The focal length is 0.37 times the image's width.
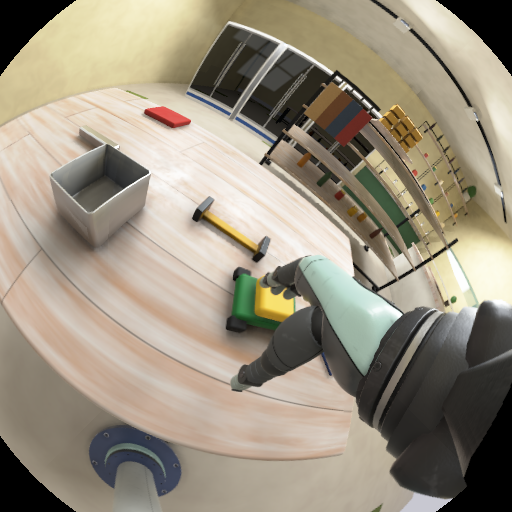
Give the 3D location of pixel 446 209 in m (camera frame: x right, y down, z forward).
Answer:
(6.726, -1.642, 4.065)

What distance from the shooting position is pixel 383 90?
275.9 cm

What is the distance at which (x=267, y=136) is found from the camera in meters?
3.35

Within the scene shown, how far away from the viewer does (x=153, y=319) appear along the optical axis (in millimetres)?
223

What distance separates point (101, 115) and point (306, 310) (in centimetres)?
76.9

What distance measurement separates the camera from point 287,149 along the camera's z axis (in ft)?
7.52

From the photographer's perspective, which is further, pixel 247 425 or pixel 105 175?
pixel 105 175

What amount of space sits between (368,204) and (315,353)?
222.6 centimetres

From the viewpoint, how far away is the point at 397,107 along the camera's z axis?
1.46 m

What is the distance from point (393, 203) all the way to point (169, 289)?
21.931ft

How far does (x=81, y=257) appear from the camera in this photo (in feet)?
0.64

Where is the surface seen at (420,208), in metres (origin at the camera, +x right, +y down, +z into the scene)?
(2.722, -0.786, 2.212)

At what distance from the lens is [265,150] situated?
3178mm

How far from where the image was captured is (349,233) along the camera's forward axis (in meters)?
3.24

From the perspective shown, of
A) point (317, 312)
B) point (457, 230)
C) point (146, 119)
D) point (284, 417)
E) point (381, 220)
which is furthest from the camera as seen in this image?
point (457, 230)

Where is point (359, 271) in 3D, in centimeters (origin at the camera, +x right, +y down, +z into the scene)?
(148.8, 22.3, 242.7)

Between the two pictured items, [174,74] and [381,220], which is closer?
[381,220]

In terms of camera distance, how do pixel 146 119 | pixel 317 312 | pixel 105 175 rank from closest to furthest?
pixel 317 312, pixel 105 175, pixel 146 119

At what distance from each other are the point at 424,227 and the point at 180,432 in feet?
25.99

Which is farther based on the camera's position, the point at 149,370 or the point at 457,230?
the point at 457,230

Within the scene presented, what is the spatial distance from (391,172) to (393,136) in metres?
3.39

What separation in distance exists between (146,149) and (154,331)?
43.9 centimetres

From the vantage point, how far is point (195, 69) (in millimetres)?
3515
